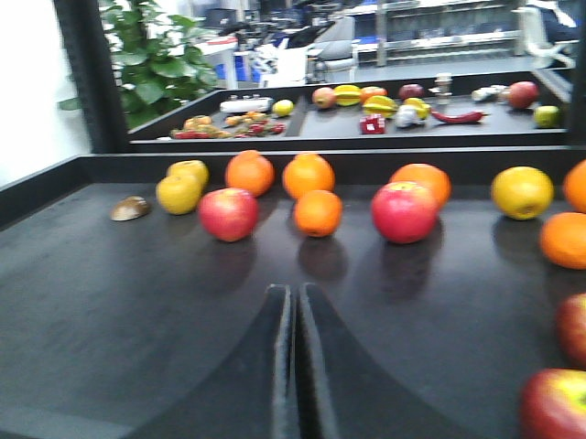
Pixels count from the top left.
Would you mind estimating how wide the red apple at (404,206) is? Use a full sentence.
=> The estimated width of the red apple at (404,206) is 0.095 m.
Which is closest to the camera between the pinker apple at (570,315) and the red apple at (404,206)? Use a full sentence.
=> Measured from the camera, the closer of the pinker apple at (570,315) and the red apple at (404,206) is the pinker apple.
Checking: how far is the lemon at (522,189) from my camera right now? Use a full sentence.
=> Looking through the camera, the lemon at (522,189) is about 0.693 m away.
